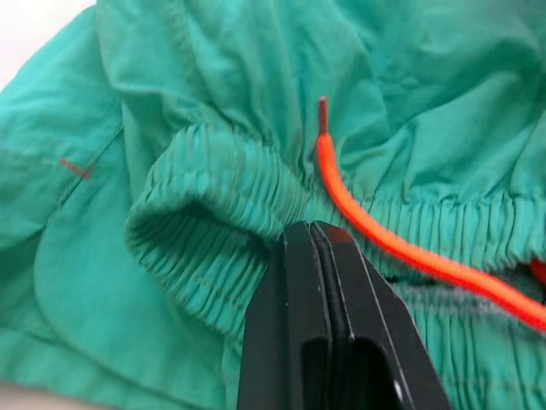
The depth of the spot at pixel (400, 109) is 10 cm.
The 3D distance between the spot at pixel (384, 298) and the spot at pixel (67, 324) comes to 8 cm.
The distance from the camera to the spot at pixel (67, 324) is 9 cm.
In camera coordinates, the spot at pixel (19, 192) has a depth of 9 cm.
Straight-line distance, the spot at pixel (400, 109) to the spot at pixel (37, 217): 11 cm.
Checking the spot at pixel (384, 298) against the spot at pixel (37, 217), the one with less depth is the spot at pixel (384, 298).
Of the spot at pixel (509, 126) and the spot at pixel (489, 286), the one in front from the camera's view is the spot at pixel (489, 286).
